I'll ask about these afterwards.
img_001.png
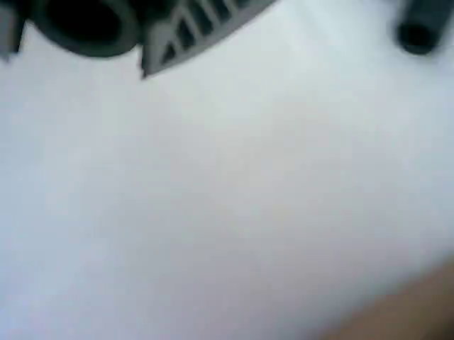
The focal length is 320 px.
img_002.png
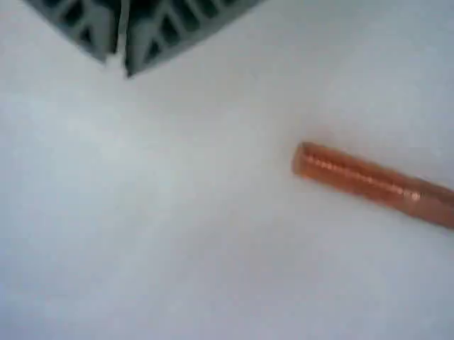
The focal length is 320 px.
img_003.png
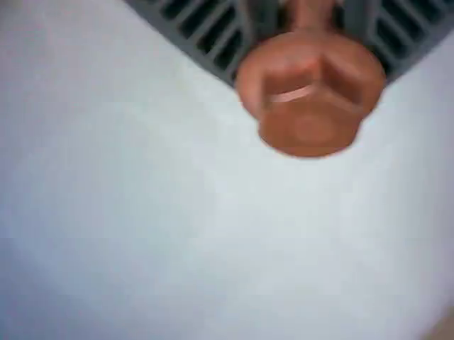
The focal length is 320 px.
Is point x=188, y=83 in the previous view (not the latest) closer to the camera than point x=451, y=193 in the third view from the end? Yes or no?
No
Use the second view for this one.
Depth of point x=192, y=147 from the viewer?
About 20.4 cm
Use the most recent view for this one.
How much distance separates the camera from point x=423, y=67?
About 17.9 cm
